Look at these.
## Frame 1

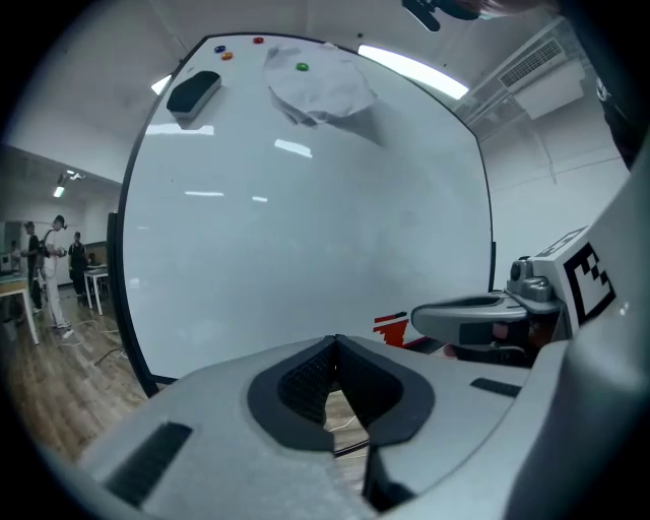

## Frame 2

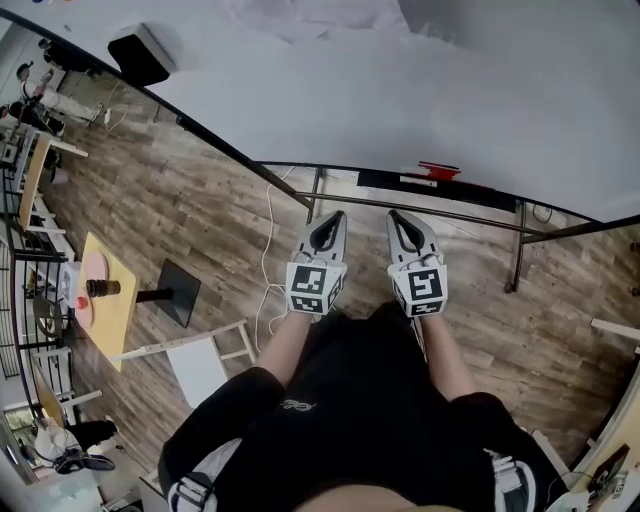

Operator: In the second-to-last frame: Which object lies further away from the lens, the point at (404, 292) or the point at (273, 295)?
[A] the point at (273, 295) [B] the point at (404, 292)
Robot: B
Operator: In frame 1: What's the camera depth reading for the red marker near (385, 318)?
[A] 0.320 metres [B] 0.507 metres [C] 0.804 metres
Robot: A
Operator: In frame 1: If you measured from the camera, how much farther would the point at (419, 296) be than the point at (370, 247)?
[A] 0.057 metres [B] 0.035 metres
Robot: A
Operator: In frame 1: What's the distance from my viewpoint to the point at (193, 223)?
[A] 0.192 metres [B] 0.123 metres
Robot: A
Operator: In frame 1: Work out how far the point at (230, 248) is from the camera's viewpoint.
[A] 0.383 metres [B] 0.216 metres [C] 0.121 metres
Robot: B
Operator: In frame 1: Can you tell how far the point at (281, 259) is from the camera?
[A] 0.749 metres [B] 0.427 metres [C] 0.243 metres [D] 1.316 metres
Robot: C
